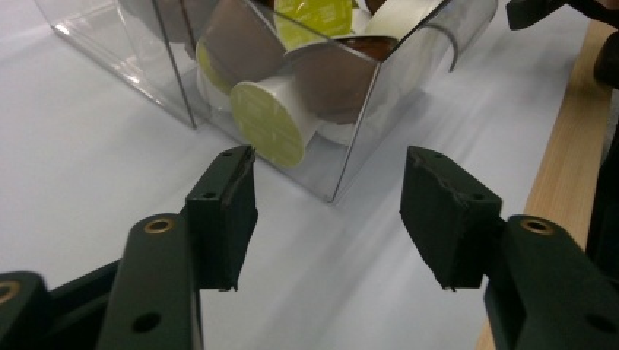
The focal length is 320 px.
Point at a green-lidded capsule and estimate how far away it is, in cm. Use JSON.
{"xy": [269, 123], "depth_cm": 16.8}
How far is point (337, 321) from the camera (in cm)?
14.7
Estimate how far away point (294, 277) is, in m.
0.158
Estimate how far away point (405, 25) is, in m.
0.155
